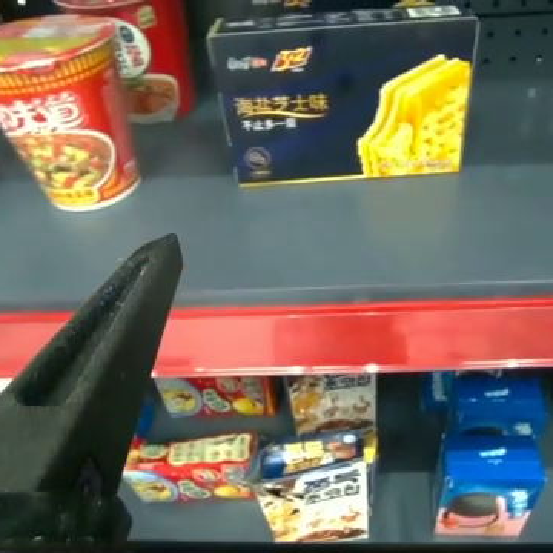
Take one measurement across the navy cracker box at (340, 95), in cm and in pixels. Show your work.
Actual size ≈ 14.8 cm
Endpoints: (221, 104), (469, 87)
Apparent size = sqrt((469 - 221)^2 + (104 - 87)^2) = 249 px
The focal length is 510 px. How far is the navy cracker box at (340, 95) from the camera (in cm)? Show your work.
Depth = focal length * actual size / apparent size = 510 * 14.8 / 249 = 30.3 cm
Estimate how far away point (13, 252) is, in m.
0.29
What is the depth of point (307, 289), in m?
0.27
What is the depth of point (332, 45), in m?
0.28
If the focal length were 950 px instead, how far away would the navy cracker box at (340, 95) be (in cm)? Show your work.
Depth = focal length * actual size / apparent size = 950 * 14.8 / 249 = 56.5 cm
